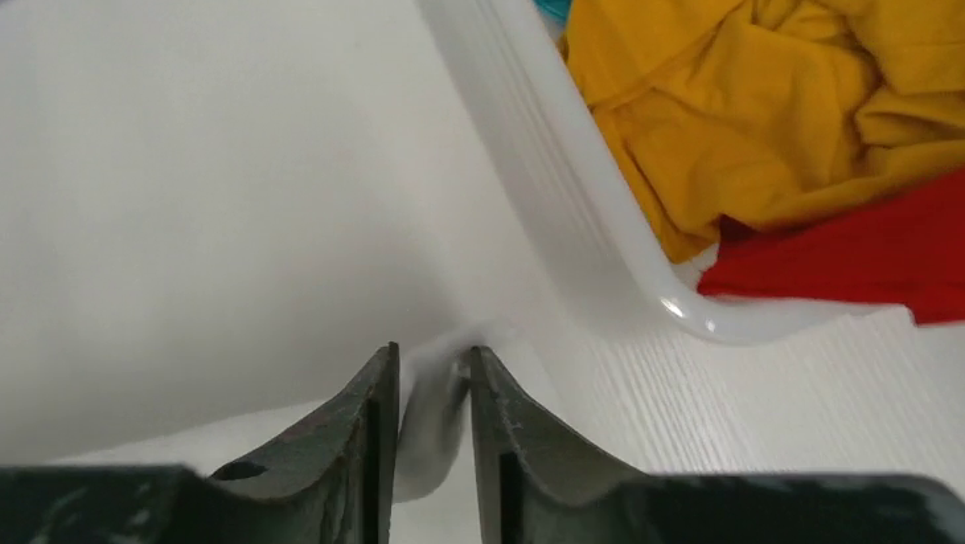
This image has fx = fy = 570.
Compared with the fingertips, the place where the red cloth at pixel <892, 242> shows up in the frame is higher.
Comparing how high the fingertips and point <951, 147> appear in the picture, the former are lower.
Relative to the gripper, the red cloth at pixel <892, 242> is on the right.
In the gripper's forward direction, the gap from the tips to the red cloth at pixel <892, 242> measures 5.7 cm.
